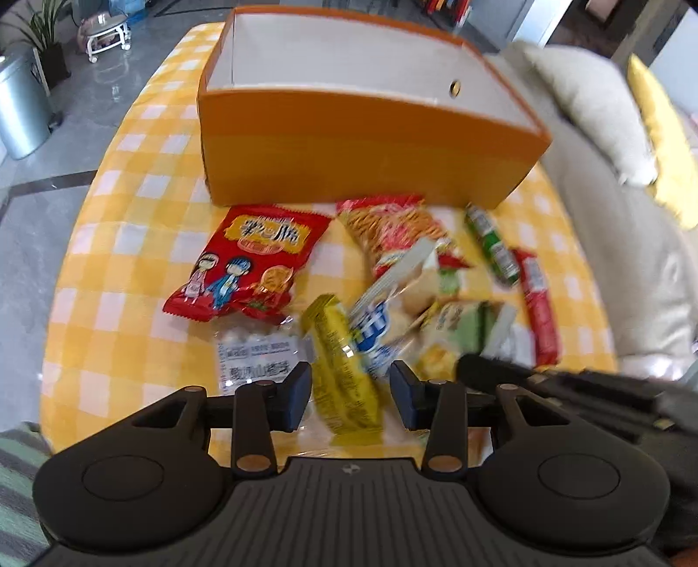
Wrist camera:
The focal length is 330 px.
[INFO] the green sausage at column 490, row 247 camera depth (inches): 11.2
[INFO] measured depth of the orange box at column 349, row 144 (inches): 8.6
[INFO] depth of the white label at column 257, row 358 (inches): 7.8
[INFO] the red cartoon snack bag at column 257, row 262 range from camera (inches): 8.2
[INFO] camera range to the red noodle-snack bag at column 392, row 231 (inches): 9.5
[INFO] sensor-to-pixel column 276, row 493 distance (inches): 2.0
